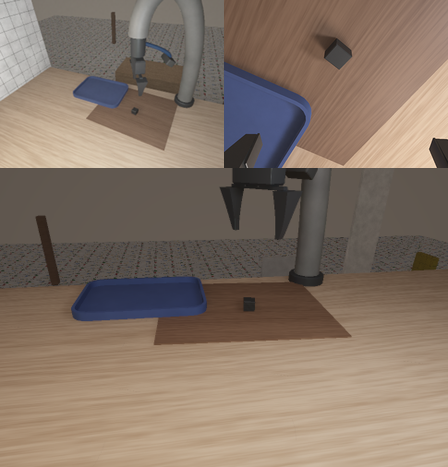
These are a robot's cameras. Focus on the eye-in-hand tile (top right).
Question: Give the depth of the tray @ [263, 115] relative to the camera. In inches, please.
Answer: Approx. 12.8 in

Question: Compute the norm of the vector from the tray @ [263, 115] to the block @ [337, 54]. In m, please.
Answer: Approx. 0.160 m

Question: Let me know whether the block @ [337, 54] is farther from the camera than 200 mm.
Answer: Yes

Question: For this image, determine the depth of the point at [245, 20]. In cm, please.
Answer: Approx. 25.4 cm

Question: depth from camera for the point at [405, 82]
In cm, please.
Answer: Approx. 29.5 cm

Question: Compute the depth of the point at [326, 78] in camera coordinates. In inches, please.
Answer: Approx. 11.5 in

